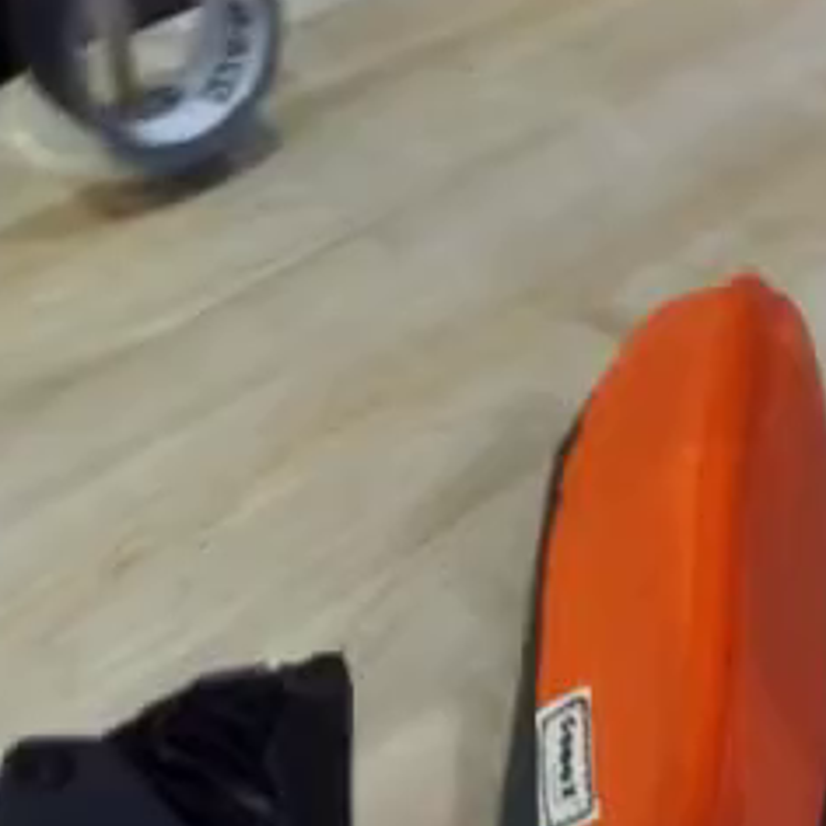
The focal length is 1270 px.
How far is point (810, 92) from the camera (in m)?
0.581
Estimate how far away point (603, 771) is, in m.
0.282
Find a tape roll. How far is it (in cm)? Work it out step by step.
Location: (169, 120)
Opposite edges: (29, 63), (274, 63)
Size in the image = 274 - 29 = 245 px
Physical size ≈ 9.5 cm
Distance from the camera = focal length · physical size / size in the image = 1270 · 9.5 / 245 = 49.2 cm
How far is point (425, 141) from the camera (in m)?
0.550
